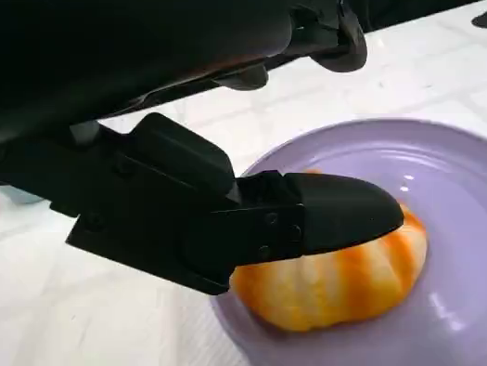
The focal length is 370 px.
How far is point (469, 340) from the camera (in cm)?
16.7
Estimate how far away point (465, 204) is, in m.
0.233
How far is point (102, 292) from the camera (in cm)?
23.3
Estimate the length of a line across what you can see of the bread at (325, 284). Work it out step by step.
Actual size ≈ 9.7 cm
Edge pixels: (255, 312), (427, 245)
Apparent size = √((427 - 255)² + (312 - 245)²) = 185 px
